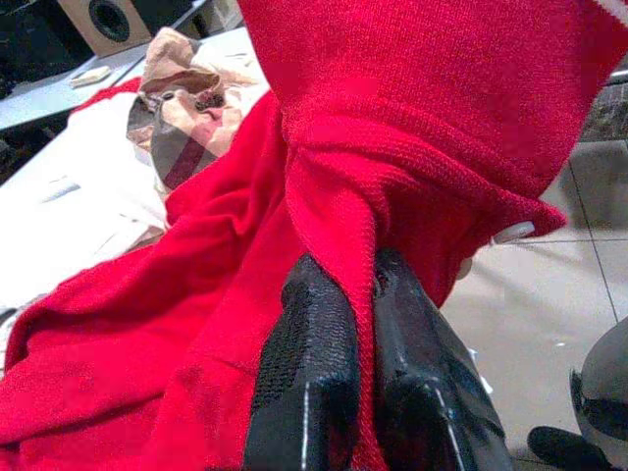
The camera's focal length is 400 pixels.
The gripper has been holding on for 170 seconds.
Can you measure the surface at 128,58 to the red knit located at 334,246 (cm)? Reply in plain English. Best guess: 112.8 centimetres.
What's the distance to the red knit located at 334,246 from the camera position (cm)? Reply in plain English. Somewhere near 7.5 centimetres.
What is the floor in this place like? The floor is covered in pale tiles with thin, darker lines between them.
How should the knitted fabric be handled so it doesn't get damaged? Grip gently, without pulling or snagging
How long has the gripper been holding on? 170 seconds
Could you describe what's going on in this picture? A black gripper is pinching a bunched-up piece of red knitted fabric, with more red cloth spread out beside it. White and beige material lies on the left, and a light tiled floor shows on the right.
